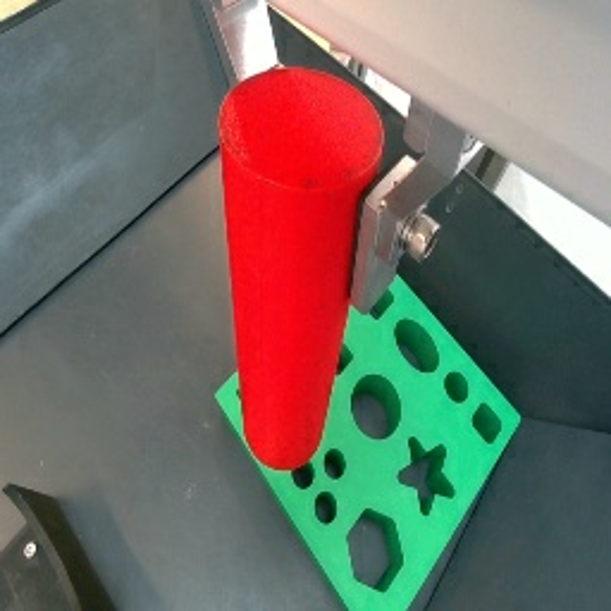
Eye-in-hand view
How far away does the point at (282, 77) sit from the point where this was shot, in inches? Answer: 5.1 in
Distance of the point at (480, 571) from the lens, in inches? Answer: 14.1 in
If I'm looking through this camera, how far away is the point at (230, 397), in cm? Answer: 38.4 cm
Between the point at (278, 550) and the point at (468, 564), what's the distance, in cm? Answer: 19.2 cm
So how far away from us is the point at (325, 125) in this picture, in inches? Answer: 4.7 in
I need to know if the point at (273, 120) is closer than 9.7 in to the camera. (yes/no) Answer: Yes
